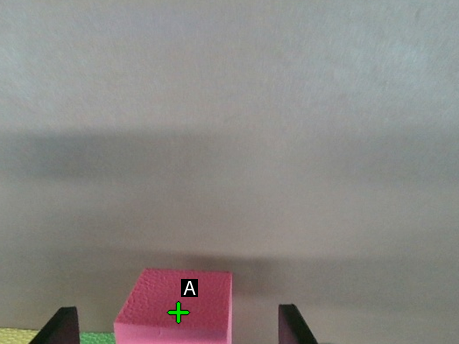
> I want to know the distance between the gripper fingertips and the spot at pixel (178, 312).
18mm.
